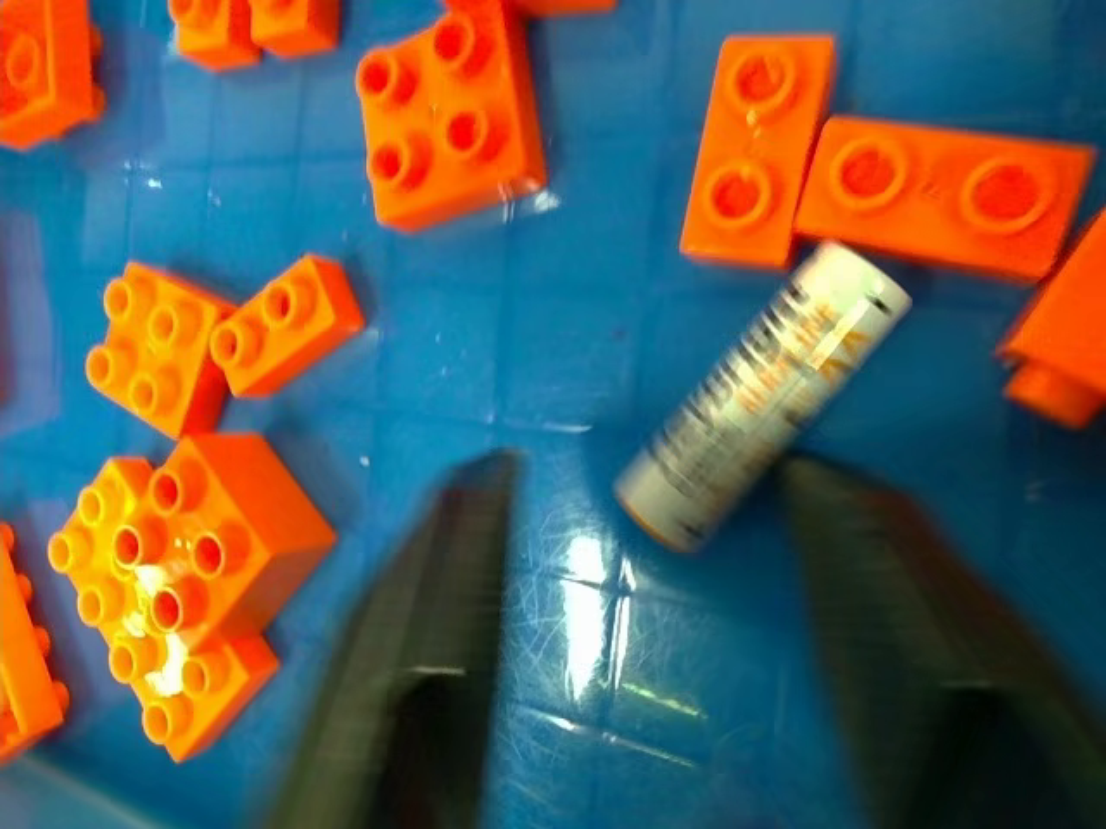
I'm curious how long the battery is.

Approximately 5.1 cm

